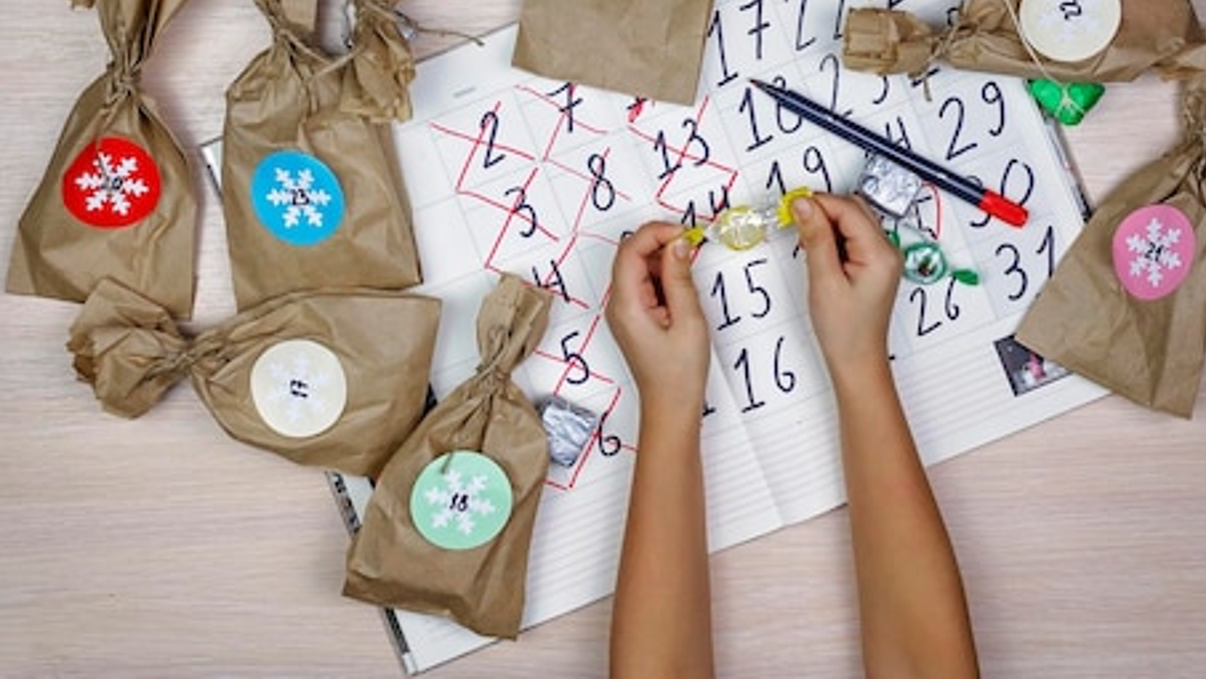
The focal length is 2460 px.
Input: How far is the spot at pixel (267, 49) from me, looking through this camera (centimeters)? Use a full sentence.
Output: From the viewpoint of this photo, the spot at pixel (267, 49) is 111.8 centimeters away.
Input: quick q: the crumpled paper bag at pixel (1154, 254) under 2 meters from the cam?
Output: yes
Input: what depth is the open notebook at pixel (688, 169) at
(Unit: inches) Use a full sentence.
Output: Measured from the camera, the open notebook at pixel (688, 169) is 44.3 inches away.
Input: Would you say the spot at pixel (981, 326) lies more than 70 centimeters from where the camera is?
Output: yes
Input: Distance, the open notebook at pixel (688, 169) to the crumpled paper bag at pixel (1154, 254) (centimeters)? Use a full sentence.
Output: A string stretched from the open notebook at pixel (688, 169) to the crumpled paper bag at pixel (1154, 254) would measure 21.6 centimeters.
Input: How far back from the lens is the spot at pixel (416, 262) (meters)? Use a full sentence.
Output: The range from the camera to the spot at pixel (416, 262) is 1.115 meters.
